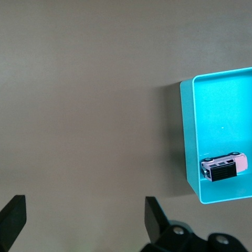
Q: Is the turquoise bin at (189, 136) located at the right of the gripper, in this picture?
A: Yes
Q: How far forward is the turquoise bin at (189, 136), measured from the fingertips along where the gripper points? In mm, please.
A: 373 mm
